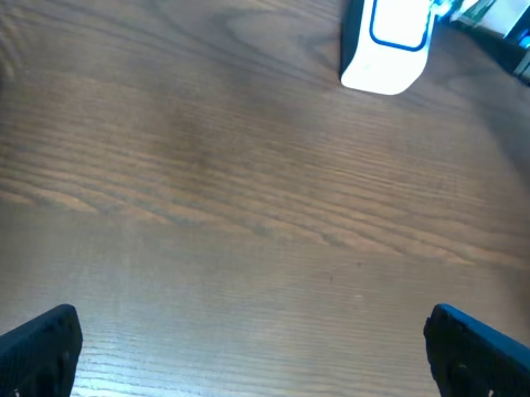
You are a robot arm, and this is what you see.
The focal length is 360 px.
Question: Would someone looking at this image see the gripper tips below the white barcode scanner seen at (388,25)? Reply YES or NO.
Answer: YES

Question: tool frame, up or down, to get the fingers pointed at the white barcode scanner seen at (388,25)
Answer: up

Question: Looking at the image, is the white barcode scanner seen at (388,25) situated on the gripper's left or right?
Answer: right

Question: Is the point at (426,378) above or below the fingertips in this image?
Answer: below

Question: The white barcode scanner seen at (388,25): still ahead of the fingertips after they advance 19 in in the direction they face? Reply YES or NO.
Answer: NO

